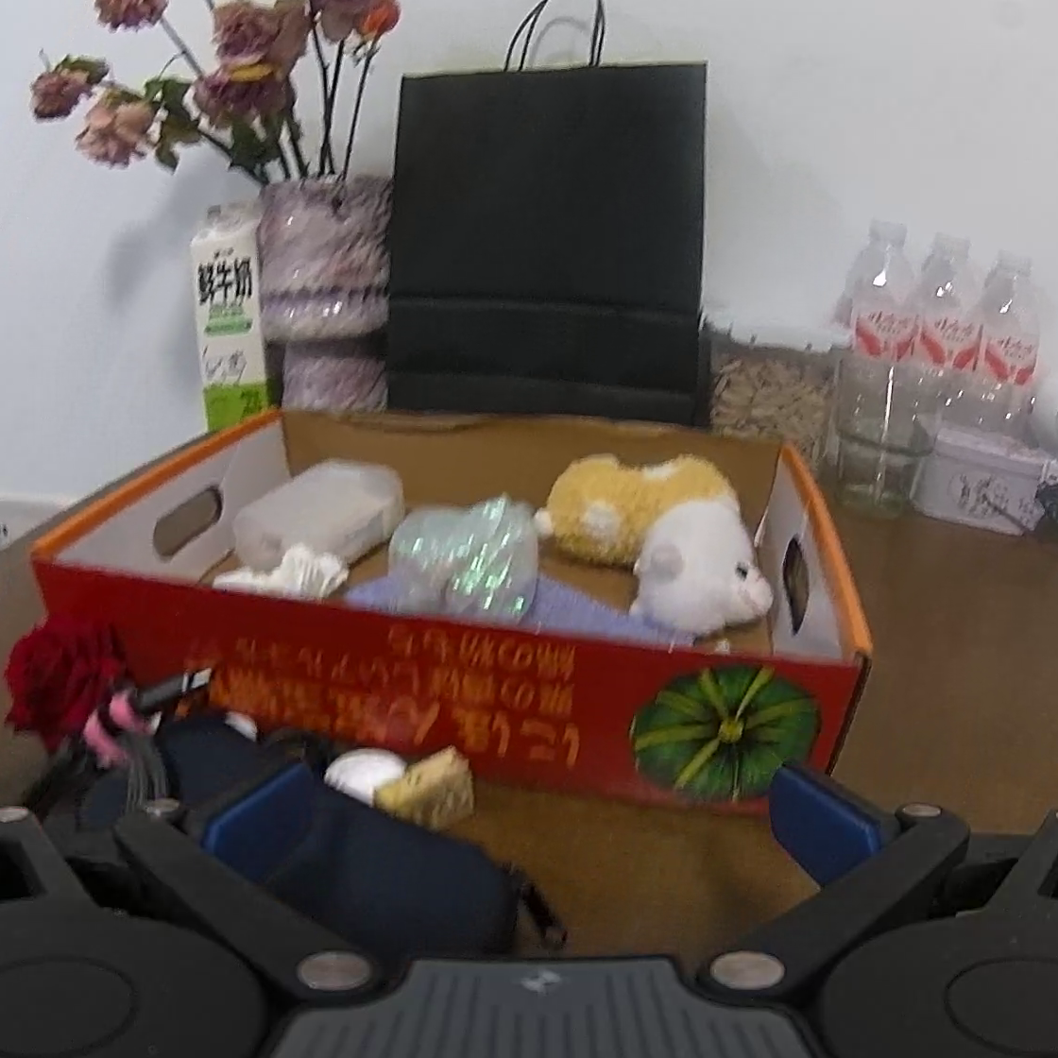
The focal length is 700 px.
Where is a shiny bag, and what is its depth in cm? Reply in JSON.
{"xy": [468, 555], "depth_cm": 29.6}
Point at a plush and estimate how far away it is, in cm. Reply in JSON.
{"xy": [666, 532], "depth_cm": 33.4}
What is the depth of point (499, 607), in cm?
30.6
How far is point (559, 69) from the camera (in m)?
0.430
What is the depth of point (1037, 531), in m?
0.480
